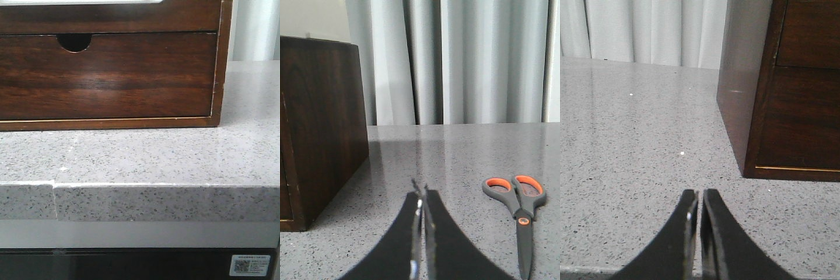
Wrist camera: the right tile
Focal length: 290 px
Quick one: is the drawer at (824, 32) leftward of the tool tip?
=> no
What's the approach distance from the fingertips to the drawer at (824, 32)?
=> 15.3 centimeters forward.
